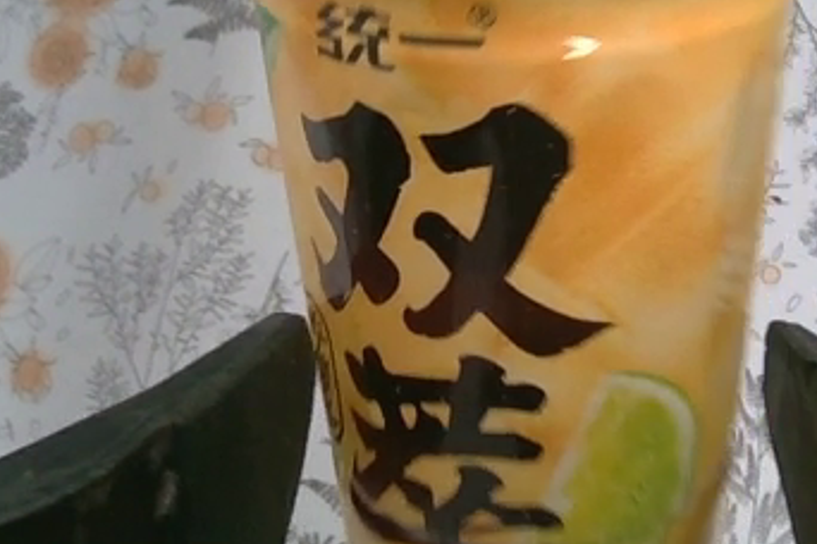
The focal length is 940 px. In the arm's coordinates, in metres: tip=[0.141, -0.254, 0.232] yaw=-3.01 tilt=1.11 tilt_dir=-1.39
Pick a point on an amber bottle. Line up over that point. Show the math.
Amber bottle: at (526, 122)
Going straight down, the gripper lands at: (534, 336)
Error right in the picture ≈ 0.007 m
Error up in the picture ≈ 0.013 m
Picture right, in the arm's axes = (cos(yaw), sin(yaw)) = (cos(-3.01), sin(-3.01)) = (-0.991, -0.131)
Picture up, in the arm's axes = (-sin(yaw), cos(yaw)) = (0.131, -0.991)
Move = error right × picture right + error up × picture up = 0.007 × (-0.991, -0.131) + 0.013 × (0.131, -0.991) = (-0.005, -0.014) m
Target = tip + move = (0.141, -0.254) + (-0.005, -0.014) = (0.136, -0.268) m
Distance to move = √((-0.005)² + (-0.014)²) = 0.015 m
Lined up to begin with (within 0.02 m)? 0.015 < 0.02, so yes
